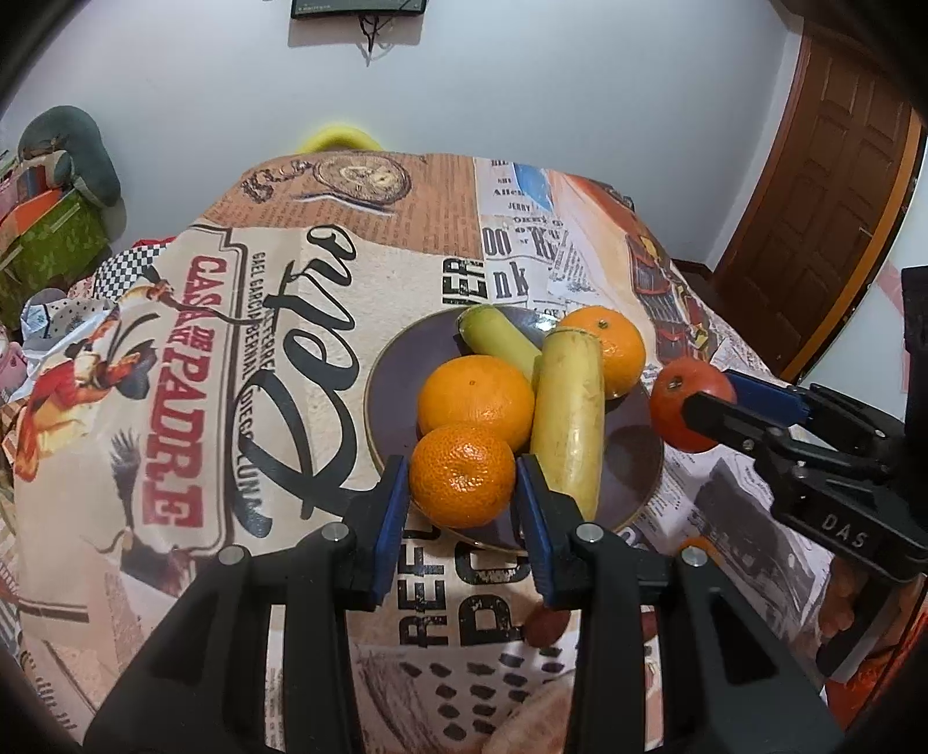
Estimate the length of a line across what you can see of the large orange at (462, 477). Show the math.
Real size ≈ 3.6 cm
Edges: (462, 423), (462, 527)
Size in the image = 527 - 423 = 104 px
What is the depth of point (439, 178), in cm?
44.4
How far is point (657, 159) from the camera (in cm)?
123.0
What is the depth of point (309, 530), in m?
0.158
